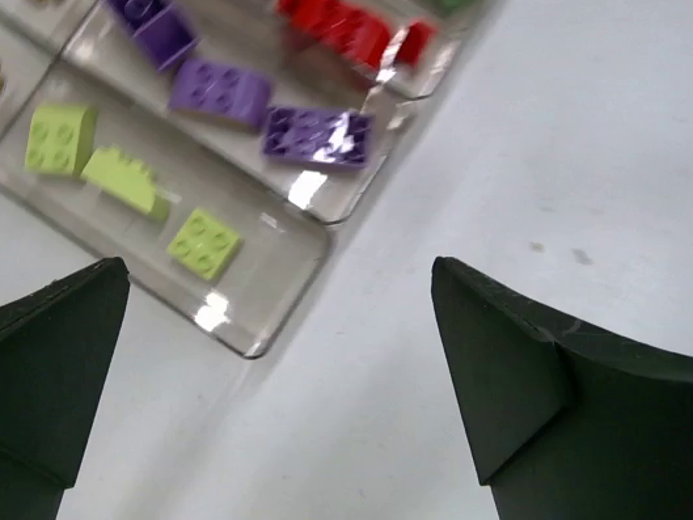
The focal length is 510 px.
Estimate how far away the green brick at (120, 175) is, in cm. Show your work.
Physical size ≈ 5.2 cm
Edges: (90, 157), (168, 203)
Size in pixels = √((168 - 90)² + (203 - 157)²) = 91 px
Depth = focal length × physical size / size in pixels = 510 × 5.2 / 91 = 29.1 cm
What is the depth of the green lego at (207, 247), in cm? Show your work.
Physical size ≈ 3.5 cm
Edges: (180, 228), (229, 262)
Size in pixels = √((229 - 180)² + (262 - 228)²) = 60 px
Depth = focal length × physical size / size in pixels = 510 × 3.5 / 60 = 29.8 cm
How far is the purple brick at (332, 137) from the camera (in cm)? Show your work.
Physical size ≈ 6.3 cm
Edges: (266, 132), (370, 141)
Size in pixels = √((370 - 266)² + (141 - 132)²) = 104 px
Depth = focal length × physical size / size in pixels = 510 × 6.3 / 104 = 30.9 cm
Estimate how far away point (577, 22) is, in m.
0.332
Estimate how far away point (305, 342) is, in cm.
31.3
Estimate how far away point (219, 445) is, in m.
0.307
